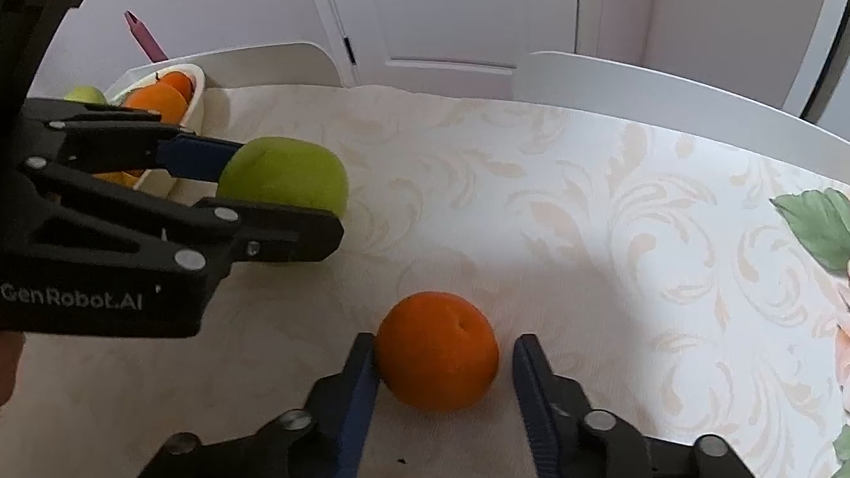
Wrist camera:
Two claims: the green apple at (270,169) is to the left of the small orange at (436,351), or the green apple at (270,169) is to the right of the small orange at (436,351), from the camera's view. Which direction appears in the true claim: left or right?
A: left B: right
Answer: A
Sweeping your eyes across this photo in one direction, from which side, right or left, should you start so that the small orange at (436,351) is seen before the green apple at (270,169)?
A: right B: left
Answer: A
